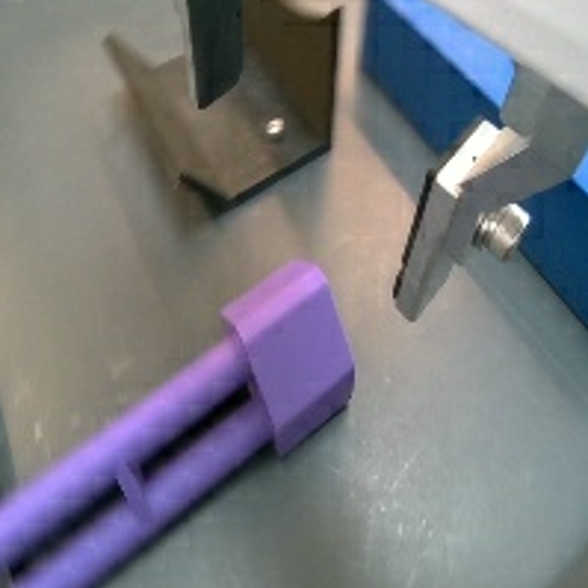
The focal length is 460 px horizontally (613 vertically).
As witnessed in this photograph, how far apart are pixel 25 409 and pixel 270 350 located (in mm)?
128

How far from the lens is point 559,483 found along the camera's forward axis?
8.27 inches

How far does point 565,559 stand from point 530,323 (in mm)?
87

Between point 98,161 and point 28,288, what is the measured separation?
80 millimetres

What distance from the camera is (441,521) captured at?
0.202 m

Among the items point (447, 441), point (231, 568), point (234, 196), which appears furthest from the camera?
point (234, 196)

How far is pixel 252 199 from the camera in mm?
283

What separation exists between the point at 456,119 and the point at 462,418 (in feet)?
0.439

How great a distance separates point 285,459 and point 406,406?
0.200 ft

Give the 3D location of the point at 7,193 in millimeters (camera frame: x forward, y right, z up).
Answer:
(283, -182, 48)

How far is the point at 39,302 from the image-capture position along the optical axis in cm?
24.7

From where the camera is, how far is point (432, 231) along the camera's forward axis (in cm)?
11.2

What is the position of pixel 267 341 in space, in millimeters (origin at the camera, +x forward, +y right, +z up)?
(185, -11, -14)

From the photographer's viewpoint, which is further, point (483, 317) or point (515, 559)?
point (483, 317)

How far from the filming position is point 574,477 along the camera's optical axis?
0.693 ft

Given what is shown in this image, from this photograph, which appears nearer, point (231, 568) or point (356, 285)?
point (231, 568)

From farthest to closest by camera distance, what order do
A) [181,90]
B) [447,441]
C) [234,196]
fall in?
[181,90], [234,196], [447,441]

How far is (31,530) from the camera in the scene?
0.535ft

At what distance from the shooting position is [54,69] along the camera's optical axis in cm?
34.0

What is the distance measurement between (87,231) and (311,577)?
190 millimetres

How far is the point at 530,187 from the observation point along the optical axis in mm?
97

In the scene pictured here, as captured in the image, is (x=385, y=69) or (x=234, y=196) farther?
(x=385, y=69)

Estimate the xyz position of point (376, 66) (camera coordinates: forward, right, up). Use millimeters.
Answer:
(325, 59, 121)
